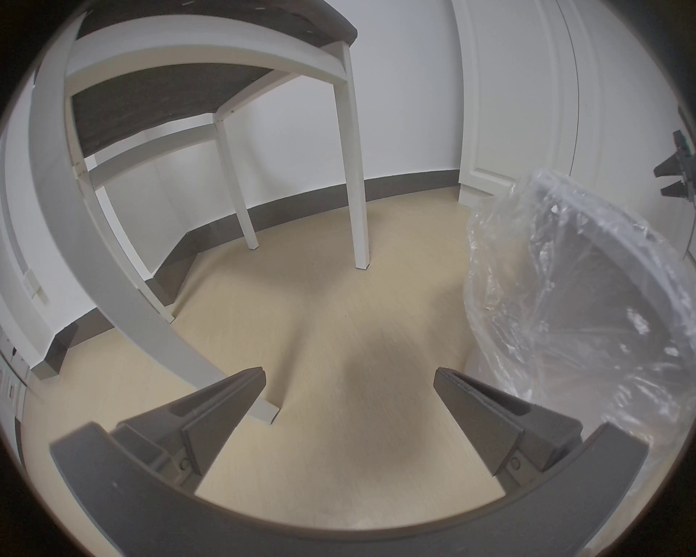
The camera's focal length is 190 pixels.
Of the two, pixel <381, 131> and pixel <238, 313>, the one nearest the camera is pixel <238, 313>.
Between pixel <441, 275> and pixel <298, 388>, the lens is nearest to pixel <298, 388>.
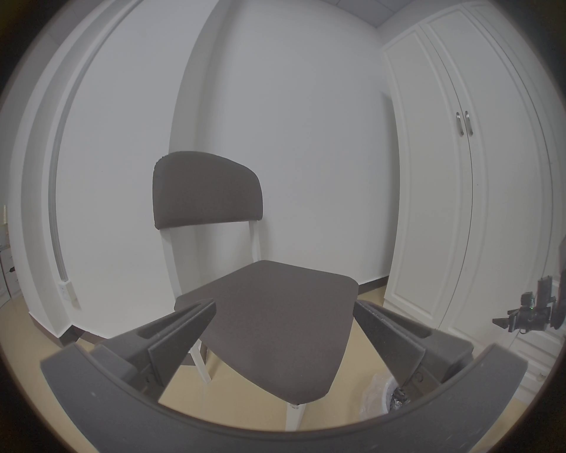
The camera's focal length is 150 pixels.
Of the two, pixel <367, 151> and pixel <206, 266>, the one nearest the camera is pixel <206, 266>.
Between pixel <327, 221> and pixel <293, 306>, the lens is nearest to pixel <293, 306>.
